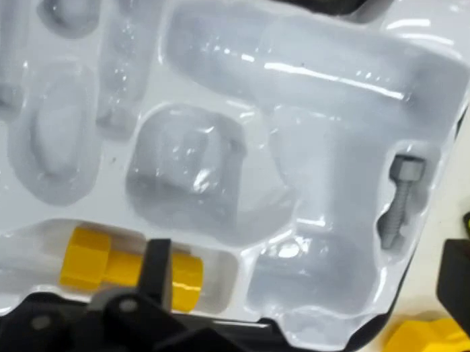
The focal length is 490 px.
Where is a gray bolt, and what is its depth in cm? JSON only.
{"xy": [408, 165], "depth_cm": 26.0}
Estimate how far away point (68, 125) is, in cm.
23.1
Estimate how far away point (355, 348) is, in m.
0.307
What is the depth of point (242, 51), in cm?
25.1
